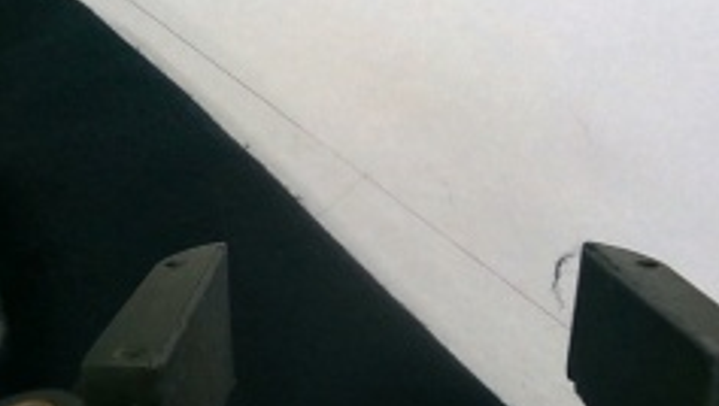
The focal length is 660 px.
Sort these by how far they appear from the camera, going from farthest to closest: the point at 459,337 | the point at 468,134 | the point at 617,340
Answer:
the point at 468,134
the point at 459,337
the point at 617,340

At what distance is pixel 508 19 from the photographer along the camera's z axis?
0.232 m

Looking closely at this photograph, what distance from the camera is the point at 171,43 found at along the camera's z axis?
22.9cm

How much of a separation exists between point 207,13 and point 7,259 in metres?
0.117

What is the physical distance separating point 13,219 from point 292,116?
0.284ft

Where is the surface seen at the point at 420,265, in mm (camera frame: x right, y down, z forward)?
(16, 17, 180)

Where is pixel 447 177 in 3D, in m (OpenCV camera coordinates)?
(0.026, -0.007, 0.196)

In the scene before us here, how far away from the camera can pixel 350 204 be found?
0.628 ft

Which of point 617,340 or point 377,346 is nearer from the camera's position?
point 617,340

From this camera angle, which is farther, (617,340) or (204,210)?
(204,210)

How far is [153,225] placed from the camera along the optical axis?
0.164 m

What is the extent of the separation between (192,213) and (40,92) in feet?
0.215

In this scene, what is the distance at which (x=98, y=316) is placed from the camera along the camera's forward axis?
143 millimetres

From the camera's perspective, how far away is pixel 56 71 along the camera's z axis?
199 millimetres

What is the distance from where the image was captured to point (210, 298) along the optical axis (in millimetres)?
91

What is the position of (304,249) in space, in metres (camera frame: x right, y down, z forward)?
(-0.014, 0.012, 0.166)

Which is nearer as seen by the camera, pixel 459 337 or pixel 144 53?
pixel 459 337

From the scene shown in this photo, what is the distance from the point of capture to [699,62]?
219 millimetres

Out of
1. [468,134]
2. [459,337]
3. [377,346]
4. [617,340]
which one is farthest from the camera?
[468,134]

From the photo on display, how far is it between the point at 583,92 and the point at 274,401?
0.142 meters

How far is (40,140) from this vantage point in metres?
0.178

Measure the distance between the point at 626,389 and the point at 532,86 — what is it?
0.144 meters

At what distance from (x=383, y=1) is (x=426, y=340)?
137 millimetres
